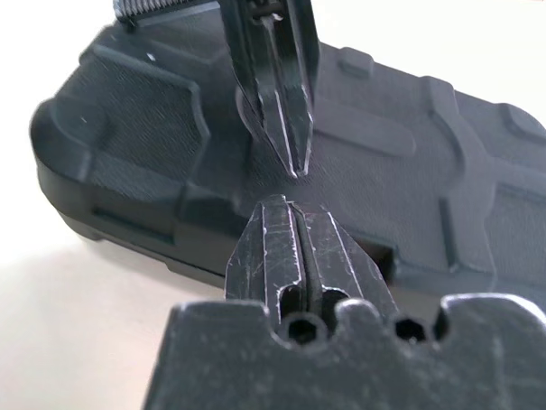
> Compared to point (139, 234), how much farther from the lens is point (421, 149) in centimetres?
roughly 2.5 centimetres
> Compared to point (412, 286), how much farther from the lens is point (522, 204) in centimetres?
roughly 3.6 centimetres
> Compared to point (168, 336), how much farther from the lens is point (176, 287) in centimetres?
roughly 11.0 centimetres
